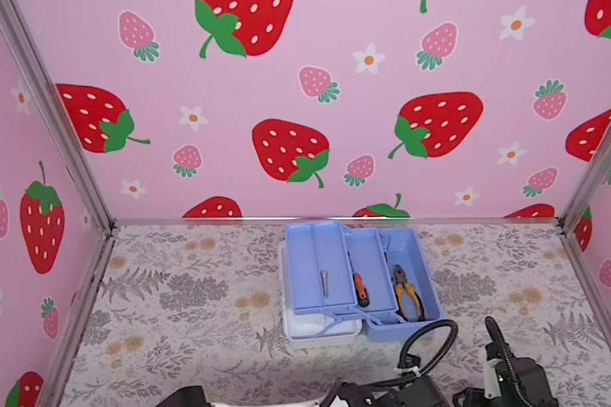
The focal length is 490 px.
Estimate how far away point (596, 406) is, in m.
0.933
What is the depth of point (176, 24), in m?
0.907
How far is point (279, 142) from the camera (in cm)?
110.6
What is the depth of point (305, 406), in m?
0.539
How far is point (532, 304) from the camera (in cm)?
108.8
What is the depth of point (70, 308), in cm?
112.2
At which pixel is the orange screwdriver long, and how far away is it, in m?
(360, 286), 1.002 m
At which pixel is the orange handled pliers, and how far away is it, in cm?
(403, 286), 109.1 cm
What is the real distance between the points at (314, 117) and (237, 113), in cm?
16.7
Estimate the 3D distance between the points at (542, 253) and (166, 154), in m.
0.926
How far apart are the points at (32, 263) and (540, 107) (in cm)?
109.7
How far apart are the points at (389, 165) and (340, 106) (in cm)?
19.0
